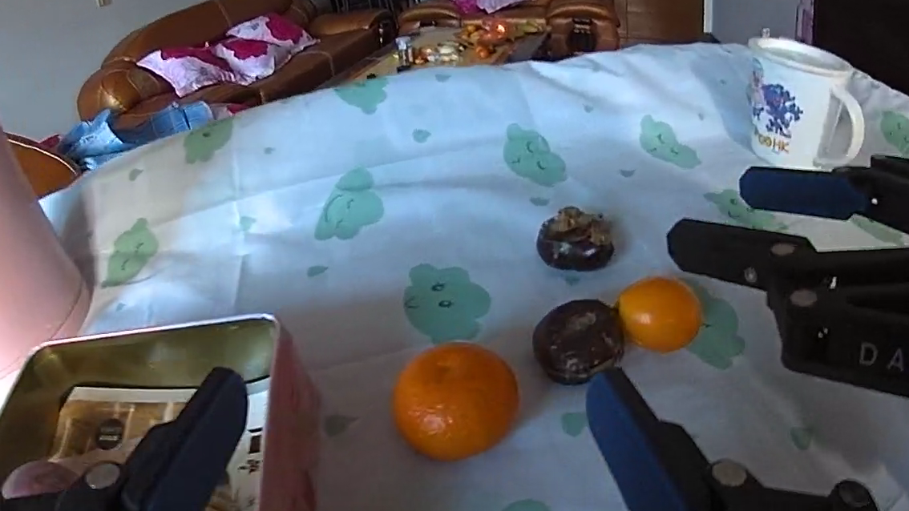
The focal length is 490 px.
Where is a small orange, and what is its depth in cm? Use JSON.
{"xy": [458, 394], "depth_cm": 16.8}
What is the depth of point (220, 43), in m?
2.41
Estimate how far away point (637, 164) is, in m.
0.35
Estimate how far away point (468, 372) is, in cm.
17.4
